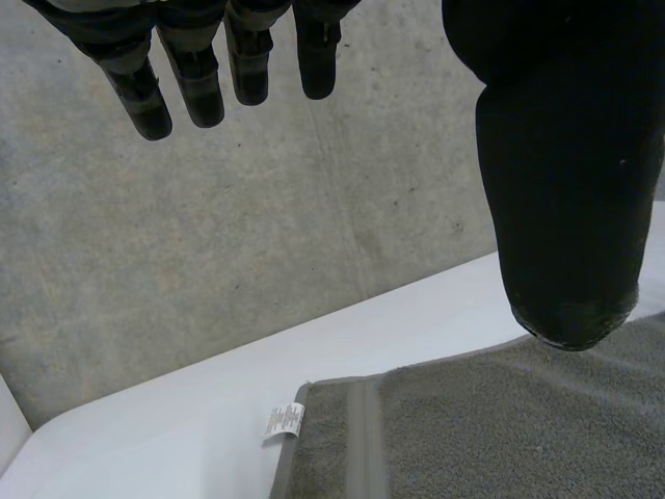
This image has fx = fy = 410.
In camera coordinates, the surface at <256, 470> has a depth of 0.41 metres.
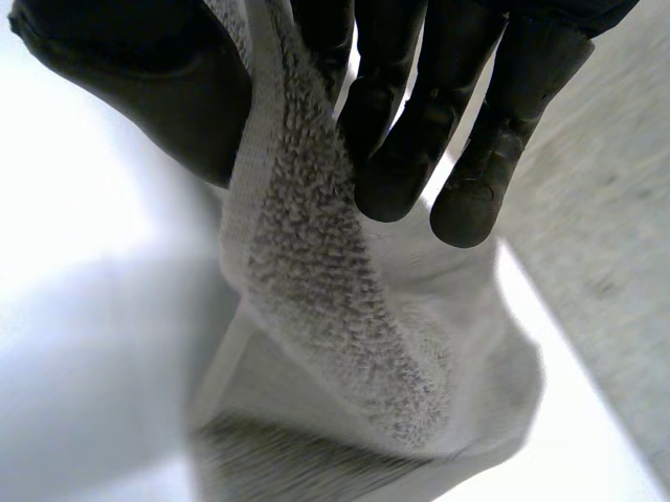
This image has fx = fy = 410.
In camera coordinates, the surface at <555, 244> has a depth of 0.55 metres.
